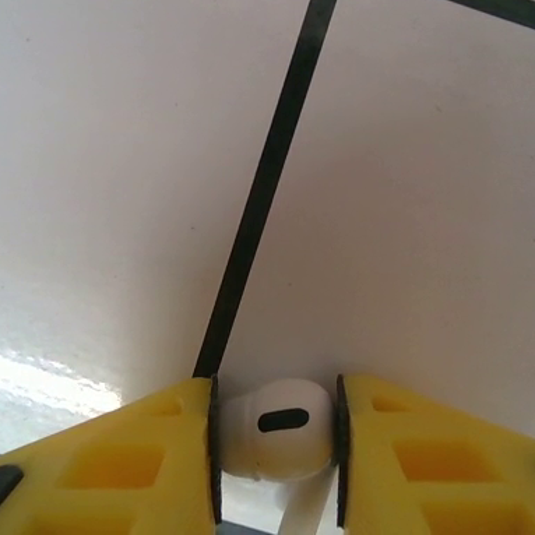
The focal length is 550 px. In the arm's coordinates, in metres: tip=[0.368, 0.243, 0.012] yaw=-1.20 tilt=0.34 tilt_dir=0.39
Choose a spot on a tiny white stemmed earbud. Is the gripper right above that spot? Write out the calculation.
Tiny white stemmed earbud: pixel (270, 423)
Spot straight below the gripper: (278, 409)
Error right in the image ≈ -0.001 m
Error up in the image ≈ 0.001 m
Image right, in the arm's axes = (cos(yaw), sin(yaw)) = (cos(-1.20), sin(-1.20)) = (0.362, -0.932)
Image up, in the arm's axes = (-sin(yaw), cos(yaw)) = (0.932, 0.362)
Move = error right * image right + error up * image up = -0.001 * (0.362, -0.932) + 0.001 * (0.932, 0.362) = (0.001, 0.001) m
New position = tip + move = (0.368, 0.243) + (0.001, 0.001) = (0.369, 0.244) m
Length of the move = sqrt(0.001^2 + 0.001^2) = 0.001 m
Lined up (within 0.02 m)? 0.001 < 0.02, so yes
